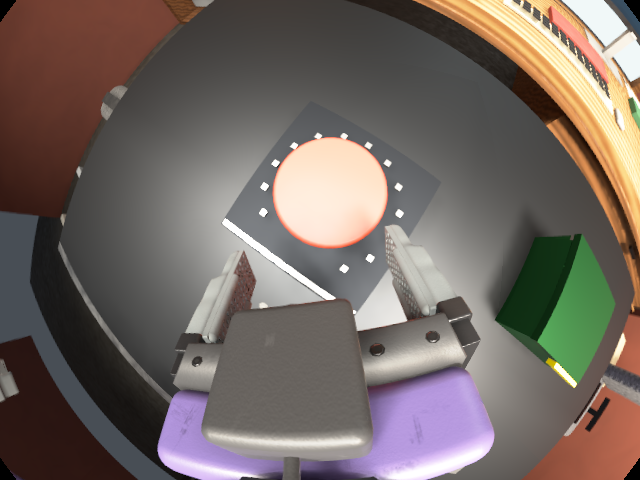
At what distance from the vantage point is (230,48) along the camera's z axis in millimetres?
328

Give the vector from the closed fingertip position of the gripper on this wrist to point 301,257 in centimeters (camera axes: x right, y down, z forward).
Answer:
(-1.7, 0.8, 8.4)

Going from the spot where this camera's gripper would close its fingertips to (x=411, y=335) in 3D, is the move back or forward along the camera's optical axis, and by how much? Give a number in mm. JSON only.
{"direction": "back", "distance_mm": 94}

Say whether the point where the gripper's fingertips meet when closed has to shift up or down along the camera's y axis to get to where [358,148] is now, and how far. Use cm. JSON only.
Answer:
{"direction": "up", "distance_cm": 9.1}

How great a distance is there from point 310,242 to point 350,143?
9.4 cm

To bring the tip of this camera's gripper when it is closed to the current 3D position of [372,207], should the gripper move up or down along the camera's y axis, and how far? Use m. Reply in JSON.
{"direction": "up", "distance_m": 0.038}

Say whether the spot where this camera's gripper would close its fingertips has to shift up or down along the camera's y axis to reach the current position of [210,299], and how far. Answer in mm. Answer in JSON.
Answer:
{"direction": "down", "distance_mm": 21}

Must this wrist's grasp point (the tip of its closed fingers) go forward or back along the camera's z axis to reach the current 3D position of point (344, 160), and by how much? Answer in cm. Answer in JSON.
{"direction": "forward", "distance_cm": 3.5}

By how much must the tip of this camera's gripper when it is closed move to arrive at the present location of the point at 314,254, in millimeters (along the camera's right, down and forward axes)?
(-3, 4, 83)

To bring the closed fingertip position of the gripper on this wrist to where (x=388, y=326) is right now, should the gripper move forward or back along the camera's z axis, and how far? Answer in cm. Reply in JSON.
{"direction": "back", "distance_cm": 8.9}

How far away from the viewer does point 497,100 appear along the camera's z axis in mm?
288

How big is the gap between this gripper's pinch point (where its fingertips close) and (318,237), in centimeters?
3.7

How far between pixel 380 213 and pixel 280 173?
0.093 meters

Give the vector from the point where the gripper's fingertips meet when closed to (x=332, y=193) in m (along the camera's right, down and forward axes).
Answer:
(0.013, -0.050, 0.035)

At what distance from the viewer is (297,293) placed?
30.7 centimetres

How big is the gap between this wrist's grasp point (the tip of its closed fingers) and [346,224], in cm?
4.8

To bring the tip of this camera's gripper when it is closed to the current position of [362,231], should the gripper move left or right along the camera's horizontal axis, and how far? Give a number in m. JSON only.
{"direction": "right", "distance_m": 0.038}

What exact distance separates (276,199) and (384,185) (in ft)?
0.306

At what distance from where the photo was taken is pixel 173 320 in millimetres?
321

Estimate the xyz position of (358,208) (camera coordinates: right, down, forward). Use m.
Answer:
(0.032, -0.026, 0.191)
